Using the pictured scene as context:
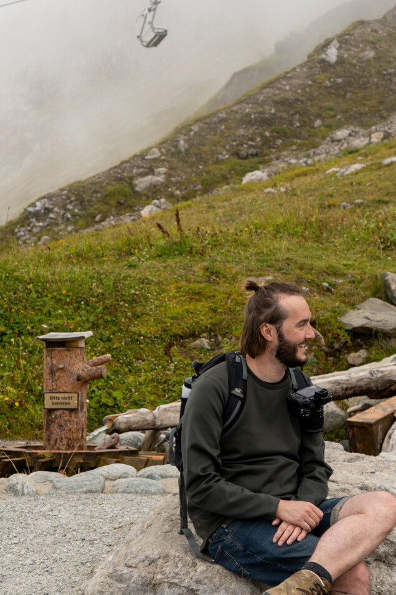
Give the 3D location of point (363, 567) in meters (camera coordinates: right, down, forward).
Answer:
(0.83, 1.36, 4.04)

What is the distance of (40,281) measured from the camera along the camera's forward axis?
14.4 m

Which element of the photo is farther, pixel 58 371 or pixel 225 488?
pixel 58 371

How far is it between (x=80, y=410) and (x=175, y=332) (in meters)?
3.94

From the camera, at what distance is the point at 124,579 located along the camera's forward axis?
194 inches

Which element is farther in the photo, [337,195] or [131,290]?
[337,195]

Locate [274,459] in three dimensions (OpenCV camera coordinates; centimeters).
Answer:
(41, 87, 438)

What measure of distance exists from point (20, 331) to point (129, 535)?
8264mm

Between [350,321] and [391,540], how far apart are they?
8.87 metres

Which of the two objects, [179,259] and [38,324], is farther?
[179,259]

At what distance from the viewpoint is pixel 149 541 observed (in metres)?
5.05

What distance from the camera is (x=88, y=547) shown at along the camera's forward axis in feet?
19.5

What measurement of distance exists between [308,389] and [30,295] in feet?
33.2

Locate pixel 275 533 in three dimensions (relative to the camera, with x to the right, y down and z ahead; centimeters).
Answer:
(40, 121, 415)

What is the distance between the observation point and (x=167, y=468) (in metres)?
9.12

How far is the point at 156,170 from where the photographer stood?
44.4 metres

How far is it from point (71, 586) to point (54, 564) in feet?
1.53

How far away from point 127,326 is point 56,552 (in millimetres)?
7866

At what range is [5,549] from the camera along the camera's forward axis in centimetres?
598

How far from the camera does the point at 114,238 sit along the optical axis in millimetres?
19071

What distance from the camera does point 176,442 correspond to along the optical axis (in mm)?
4517

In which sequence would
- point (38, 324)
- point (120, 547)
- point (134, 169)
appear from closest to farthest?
1. point (120, 547)
2. point (38, 324)
3. point (134, 169)

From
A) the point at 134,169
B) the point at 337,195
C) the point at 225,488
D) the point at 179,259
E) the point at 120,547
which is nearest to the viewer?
the point at 225,488
